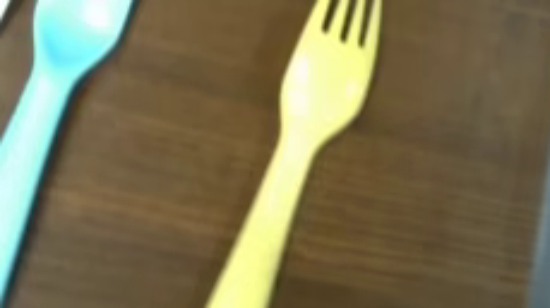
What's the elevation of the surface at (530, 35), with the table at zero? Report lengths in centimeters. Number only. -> 0.0
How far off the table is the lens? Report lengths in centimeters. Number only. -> 24.0
